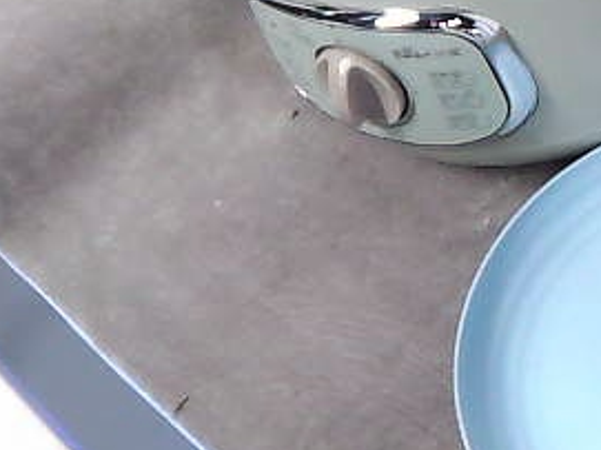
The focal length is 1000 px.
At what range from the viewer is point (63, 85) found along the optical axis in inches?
24.18

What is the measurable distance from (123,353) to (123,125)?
0.471 feet

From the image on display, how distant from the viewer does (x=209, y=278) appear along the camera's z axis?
1.613 feet

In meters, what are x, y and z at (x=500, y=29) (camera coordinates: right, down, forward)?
(0.069, -0.067, 0.347)

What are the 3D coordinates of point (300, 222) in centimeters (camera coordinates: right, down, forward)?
(0.0, -0.1, 48.4)

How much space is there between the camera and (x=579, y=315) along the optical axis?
38.9 cm

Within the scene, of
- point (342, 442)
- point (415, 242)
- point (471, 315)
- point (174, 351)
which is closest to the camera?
point (471, 315)

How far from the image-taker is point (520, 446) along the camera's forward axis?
36.9cm

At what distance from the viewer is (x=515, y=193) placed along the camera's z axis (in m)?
0.44

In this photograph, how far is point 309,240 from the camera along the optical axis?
0.48 meters

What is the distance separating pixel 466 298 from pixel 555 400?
53 mm

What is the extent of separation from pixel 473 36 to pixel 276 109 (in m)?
0.20

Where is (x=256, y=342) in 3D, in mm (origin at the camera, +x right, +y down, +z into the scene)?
(-21, 54, 460)

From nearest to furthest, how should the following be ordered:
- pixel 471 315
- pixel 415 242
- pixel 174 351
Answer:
pixel 471 315, pixel 415 242, pixel 174 351

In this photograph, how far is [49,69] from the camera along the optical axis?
0.63 meters

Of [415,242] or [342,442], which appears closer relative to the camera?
[342,442]

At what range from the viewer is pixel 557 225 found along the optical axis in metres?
0.40

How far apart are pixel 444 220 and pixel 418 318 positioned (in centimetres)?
4.9

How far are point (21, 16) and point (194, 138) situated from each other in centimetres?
19.0

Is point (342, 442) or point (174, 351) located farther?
point (174, 351)

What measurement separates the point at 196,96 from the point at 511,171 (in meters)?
0.19

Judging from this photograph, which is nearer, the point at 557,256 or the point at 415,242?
the point at 557,256

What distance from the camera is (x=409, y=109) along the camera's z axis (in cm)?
38.6
